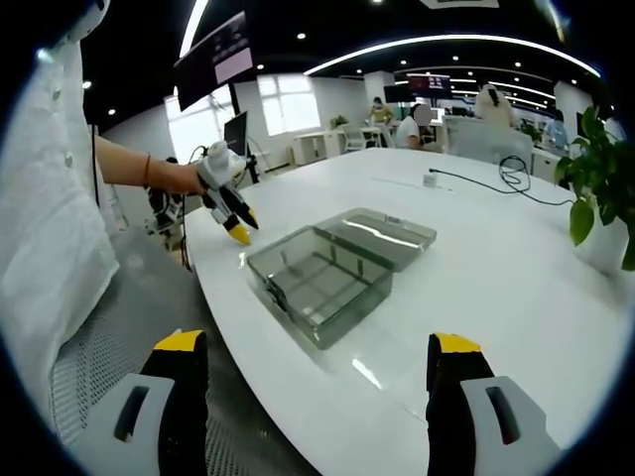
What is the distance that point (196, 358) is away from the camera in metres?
0.078

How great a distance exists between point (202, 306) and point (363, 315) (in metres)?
0.249

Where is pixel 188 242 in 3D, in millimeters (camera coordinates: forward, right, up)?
(494, -355, 0)

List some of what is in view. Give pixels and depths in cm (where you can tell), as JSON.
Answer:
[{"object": "plastic box", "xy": [316, 283], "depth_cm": 28.4}, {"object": "green plant", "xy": [600, 178]}]

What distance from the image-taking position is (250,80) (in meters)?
3.883

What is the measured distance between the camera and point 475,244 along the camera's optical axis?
0.932ft

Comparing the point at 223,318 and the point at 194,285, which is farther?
the point at 194,285

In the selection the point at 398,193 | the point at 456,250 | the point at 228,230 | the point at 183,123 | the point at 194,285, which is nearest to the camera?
the point at 456,250

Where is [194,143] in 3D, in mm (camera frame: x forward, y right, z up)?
(3798, -2815, 2261)

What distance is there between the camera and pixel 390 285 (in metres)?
0.230

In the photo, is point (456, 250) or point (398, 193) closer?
point (456, 250)

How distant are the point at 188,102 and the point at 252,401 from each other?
1.330 m

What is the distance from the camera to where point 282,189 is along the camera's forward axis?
0.714m

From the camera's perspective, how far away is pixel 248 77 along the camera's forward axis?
381.1 cm

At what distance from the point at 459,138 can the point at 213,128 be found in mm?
4868

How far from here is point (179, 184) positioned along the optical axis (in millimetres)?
317

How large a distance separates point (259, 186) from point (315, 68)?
18.436 ft

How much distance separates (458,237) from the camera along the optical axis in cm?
31.0
